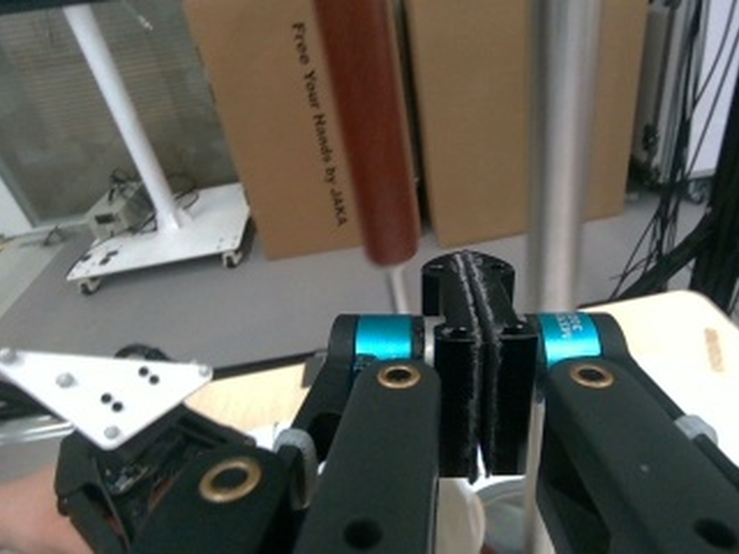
what depth is the surface at (65,236) at
Report lengths in m.
=> 2.50 m
Any idea how far the surface at (172,354) is from the surface at (202,310) in m?
=> 0.22 m
Which is nearest the camera out of the surface at (202,310) and the surface at (75,192)?
=> the surface at (202,310)
Say the depth of the surface at (102,248). Report lengths in m.
=> 2.13 m
What's the distance from my viewpoint to the surface at (172,354) in m?
=> 1.61 m
